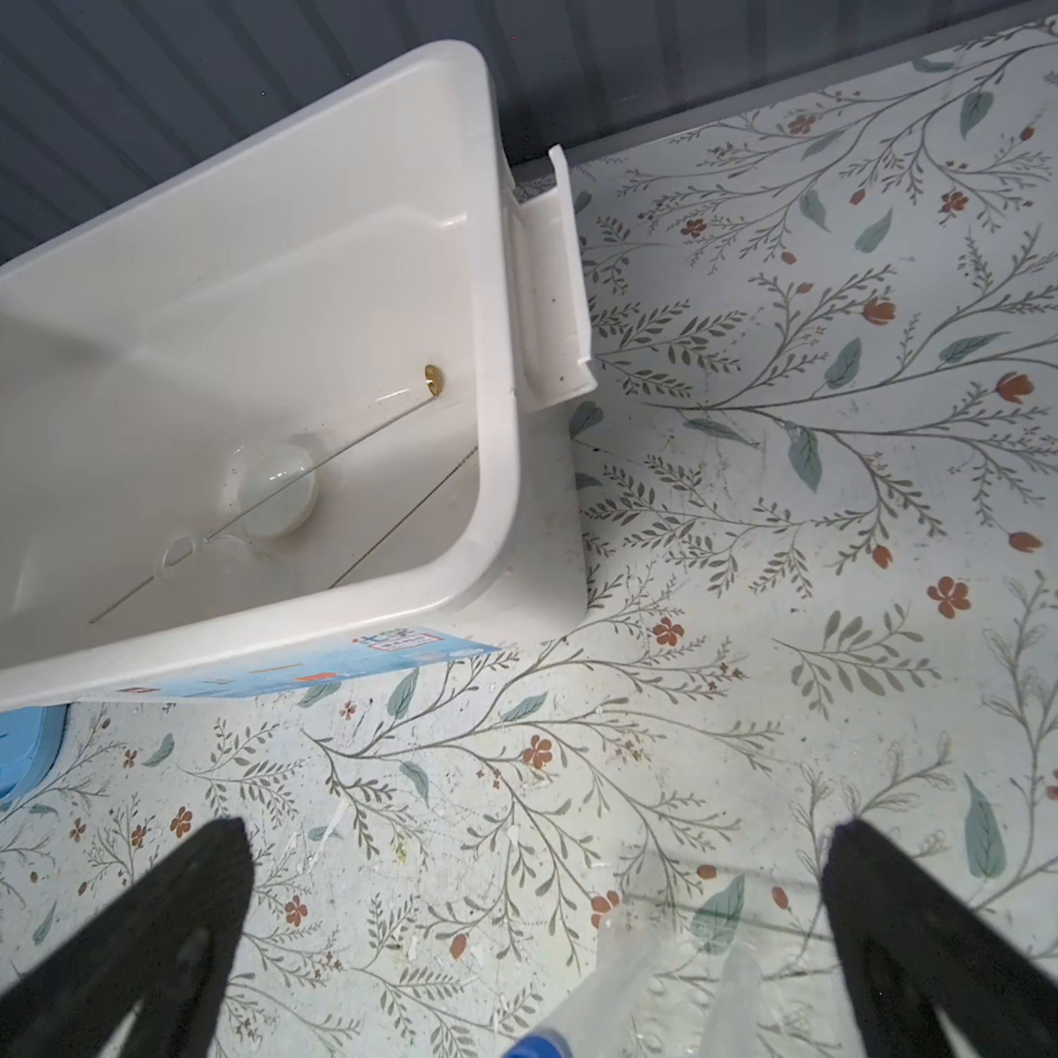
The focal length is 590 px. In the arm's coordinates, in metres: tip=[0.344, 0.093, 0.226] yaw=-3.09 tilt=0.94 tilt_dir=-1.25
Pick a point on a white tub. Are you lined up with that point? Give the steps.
White tub: at (208, 328)
Where the gripper would land if it went straight down: (688, 818)
Gap right in the image ~ -0.249 m
Gap up in the image ~ 0.257 m
Image right, in the arm's axes = (cos(yaw), sin(yaw)) = (cos(-3.09), sin(-3.09)) = (-0.999, -0.052)
Image up, in the arm's axes = (-sin(yaw), cos(yaw)) = (0.052, -0.999)
Move = gap right * image right + gap up * image up = -0.249 * (-0.999, -0.052) + 0.257 * (0.052, -0.999) = (0.262, -0.244) m
Goal = tip + move = (0.344, 0.093) + (0.262, -0.244) = (0.606, -0.151) m
Length of the move = sqrt(0.262**2 + (-0.244)**2) = 0.358 m
Lined up (within 0.02 m)? 0.358 >= 0.02, so no
